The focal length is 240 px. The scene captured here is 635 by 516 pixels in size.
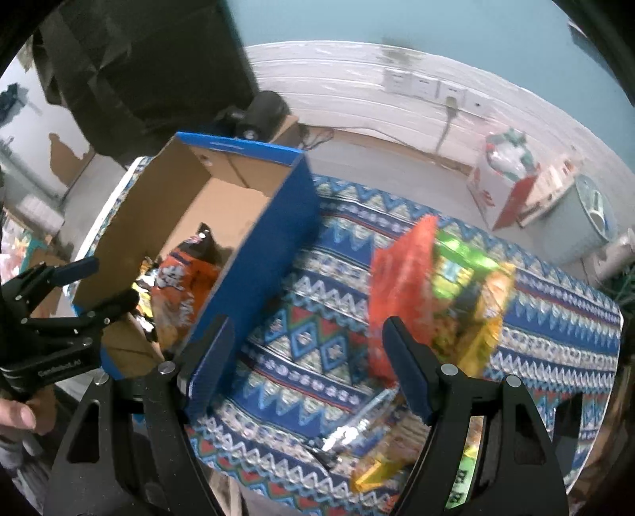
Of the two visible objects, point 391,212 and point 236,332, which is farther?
point 391,212

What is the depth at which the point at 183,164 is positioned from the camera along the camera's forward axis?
0.33 meters

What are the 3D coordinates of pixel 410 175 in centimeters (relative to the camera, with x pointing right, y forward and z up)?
(36.3, 77.8, 28.9)

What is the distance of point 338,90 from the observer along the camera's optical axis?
27.60 inches

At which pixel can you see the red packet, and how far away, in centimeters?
(400, 278), 20.2 centimeters

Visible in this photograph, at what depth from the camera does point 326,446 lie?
0.21 m

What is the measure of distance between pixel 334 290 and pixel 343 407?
134 mm

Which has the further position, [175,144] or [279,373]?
[175,144]

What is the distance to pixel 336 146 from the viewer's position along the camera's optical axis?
2.899 feet

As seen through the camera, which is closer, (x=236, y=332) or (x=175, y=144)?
(x=236, y=332)

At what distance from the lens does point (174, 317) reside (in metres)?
0.23

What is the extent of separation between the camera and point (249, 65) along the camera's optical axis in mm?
707

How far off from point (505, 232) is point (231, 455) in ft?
3.00

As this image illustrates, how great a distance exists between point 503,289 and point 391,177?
65.6 centimetres

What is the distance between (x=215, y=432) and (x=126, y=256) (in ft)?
0.91

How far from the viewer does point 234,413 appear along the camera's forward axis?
0.23 metres

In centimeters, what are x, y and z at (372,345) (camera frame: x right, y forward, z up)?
(6.1, 21.4, -8.3)

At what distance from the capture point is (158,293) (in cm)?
23.5
